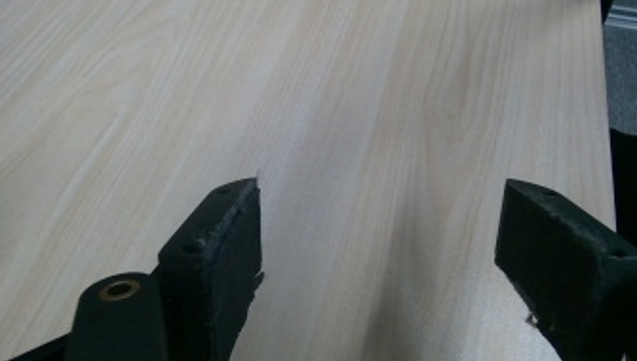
### Tell me the distance from the viewpoint to pixel (531, 124). A rough figure will do.
19 cm

### Please tell me the depth of pixel (598, 251) as seen from the camera. A rough figure will do.
7 cm

### I need to know: is pixel (601, 90) over 14 cm from the camera? (yes/no)
yes

### Of pixel (362, 228) and pixel (240, 67), which is a longer way from the camera?
pixel (240, 67)

### Depth estimate for pixel (261, 80), please. A rough figure will do.
21 cm

### In the actual world, pixel (601, 90) is how far from pixel (531, 124)? A rough figure will do.
4 cm

### How far does the camera sit from pixel (630, 227)? A rough figure will do.
26 cm

